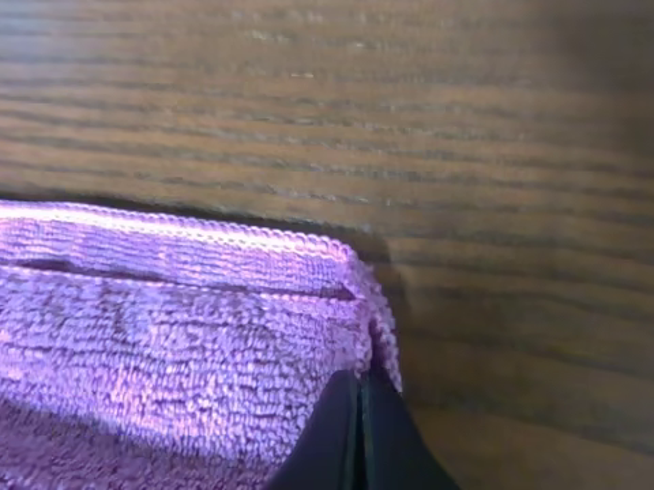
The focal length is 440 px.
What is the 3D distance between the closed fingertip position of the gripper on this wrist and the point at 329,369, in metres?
0.010

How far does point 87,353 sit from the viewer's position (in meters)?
0.114

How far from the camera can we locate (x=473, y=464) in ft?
0.311

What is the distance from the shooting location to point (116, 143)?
12.6 cm

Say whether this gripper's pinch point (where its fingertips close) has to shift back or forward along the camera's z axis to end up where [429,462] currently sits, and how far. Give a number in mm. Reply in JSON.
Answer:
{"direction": "back", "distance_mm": 37}

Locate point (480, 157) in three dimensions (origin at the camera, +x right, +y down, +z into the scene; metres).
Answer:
(0.036, -0.021, 0.102)

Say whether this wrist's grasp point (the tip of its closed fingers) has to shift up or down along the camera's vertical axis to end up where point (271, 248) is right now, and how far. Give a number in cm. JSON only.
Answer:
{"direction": "up", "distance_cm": 3.4}

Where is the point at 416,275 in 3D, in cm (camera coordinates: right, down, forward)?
(2.1, 0.7, 10.2)

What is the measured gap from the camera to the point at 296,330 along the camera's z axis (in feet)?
0.347

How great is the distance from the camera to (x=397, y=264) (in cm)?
10.4

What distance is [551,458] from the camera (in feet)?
0.299

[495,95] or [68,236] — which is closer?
[495,95]

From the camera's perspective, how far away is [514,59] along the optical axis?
10.2 cm

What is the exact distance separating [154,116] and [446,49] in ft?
0.261

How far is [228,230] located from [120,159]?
0.041 meters

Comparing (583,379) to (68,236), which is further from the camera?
(68,236)

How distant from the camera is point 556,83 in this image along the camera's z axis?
99 millimetres

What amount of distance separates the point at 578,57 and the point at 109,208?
12.3 centimetres

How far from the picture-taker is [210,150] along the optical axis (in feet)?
0.390

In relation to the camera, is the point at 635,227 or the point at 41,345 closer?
the point at 635,227

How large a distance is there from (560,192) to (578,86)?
25 mm

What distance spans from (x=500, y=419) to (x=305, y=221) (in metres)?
0.064

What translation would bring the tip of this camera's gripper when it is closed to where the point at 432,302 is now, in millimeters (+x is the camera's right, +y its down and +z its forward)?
(19, -21, 6)

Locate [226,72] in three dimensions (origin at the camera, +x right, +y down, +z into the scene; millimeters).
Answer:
(-27, -47, 121)

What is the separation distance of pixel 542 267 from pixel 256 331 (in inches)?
2.67
